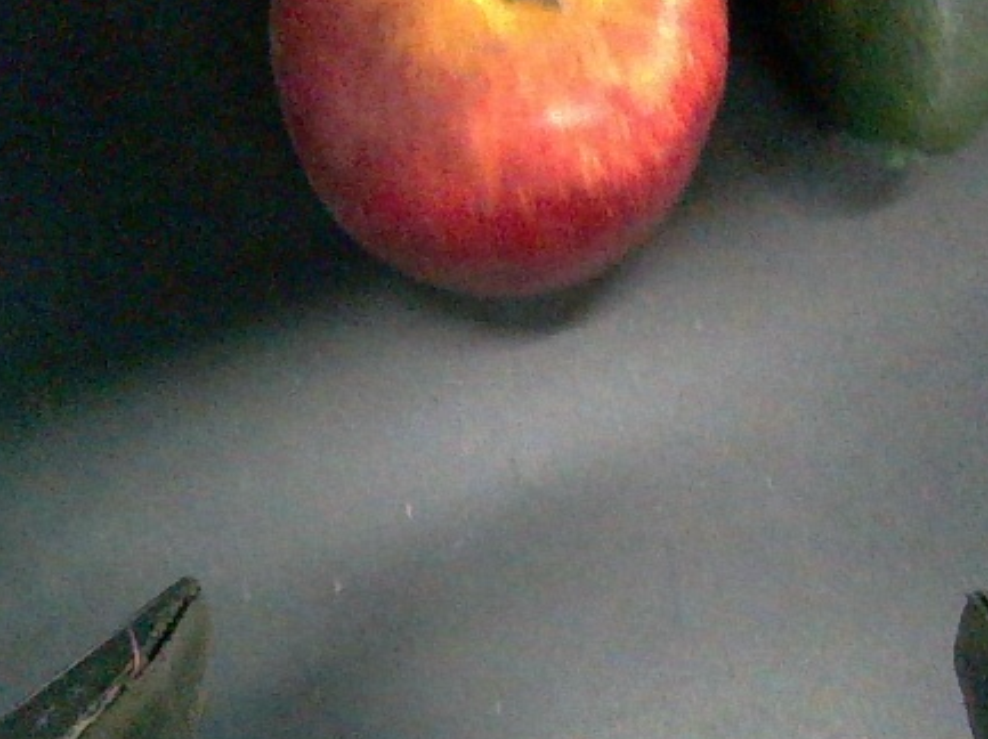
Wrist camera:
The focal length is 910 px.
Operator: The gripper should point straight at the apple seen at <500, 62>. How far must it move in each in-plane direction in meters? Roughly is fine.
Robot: 0.01 m left / 0.05 m up
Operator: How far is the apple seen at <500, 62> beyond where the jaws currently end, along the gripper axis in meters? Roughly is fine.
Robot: roughly 0.05 m
